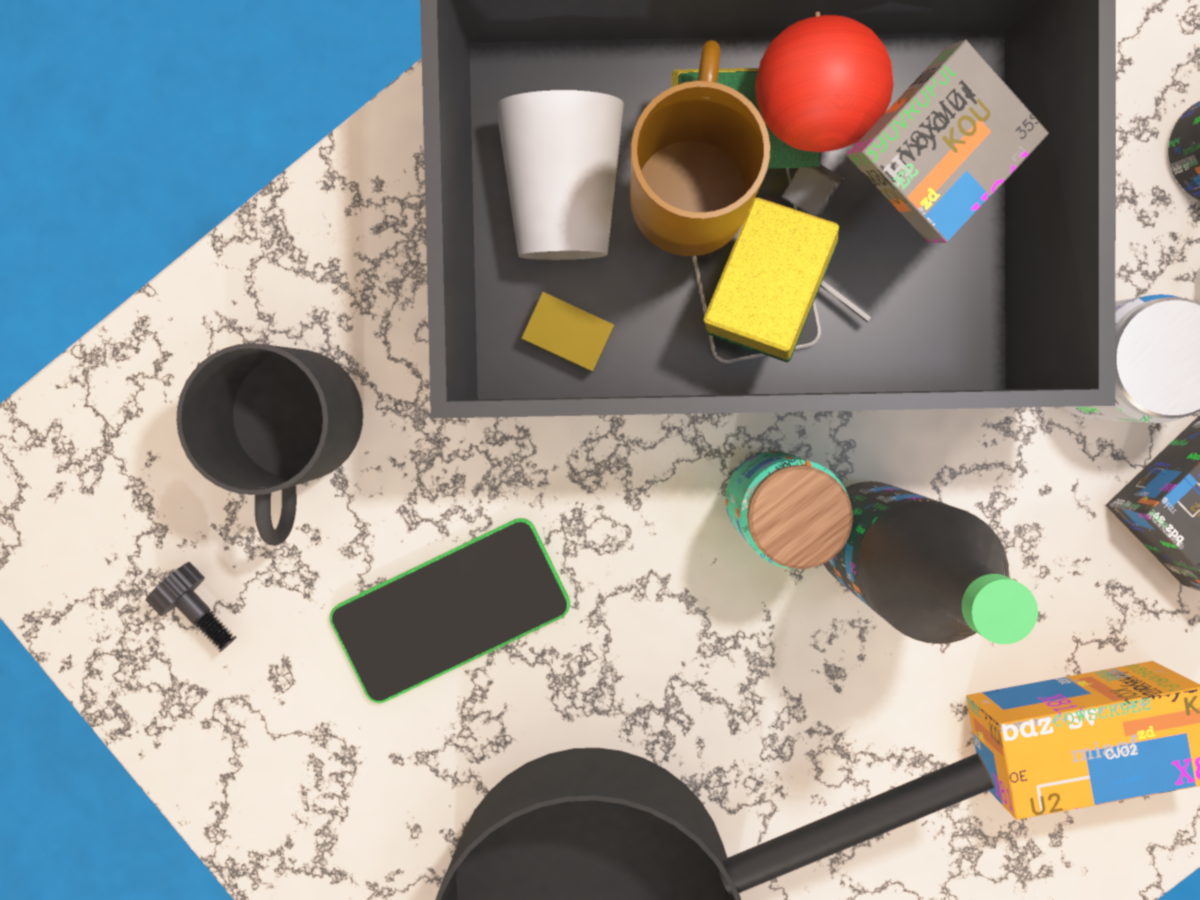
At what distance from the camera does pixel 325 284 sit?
0.875 m

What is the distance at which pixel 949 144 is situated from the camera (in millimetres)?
715

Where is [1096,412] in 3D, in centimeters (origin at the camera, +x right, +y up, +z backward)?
(32.0, 2.4, -82.0)

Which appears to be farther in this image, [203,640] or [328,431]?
[203,640]

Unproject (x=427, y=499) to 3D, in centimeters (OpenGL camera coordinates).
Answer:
(-11.9, -3.4, -88.1)

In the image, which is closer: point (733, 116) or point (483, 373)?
point (733, 116)

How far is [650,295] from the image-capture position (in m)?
0.870

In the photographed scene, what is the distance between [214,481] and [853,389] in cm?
42.4

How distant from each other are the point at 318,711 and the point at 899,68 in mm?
596

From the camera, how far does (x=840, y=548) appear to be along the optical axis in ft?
2.454

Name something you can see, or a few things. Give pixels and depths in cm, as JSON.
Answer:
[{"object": "mug", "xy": [697, 163], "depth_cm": 77.9}, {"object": "block", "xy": [568, 331], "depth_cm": 84.8}]

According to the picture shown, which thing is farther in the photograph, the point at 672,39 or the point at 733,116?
the point at 672,39

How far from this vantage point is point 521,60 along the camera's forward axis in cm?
86.4

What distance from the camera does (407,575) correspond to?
34.48 inches

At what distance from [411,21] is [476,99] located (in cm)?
75.2

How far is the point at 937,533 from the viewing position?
66.8 cm

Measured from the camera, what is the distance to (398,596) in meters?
0.876

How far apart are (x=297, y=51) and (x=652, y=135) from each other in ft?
3.148
